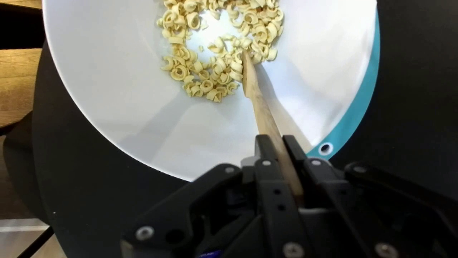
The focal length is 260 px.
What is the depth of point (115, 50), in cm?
30.4
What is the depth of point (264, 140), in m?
0.16
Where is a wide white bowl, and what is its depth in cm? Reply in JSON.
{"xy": [183, 133], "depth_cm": 32.6}
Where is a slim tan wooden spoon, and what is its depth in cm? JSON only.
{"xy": [267, 128], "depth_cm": 17.7}
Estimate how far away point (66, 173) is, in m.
0.47
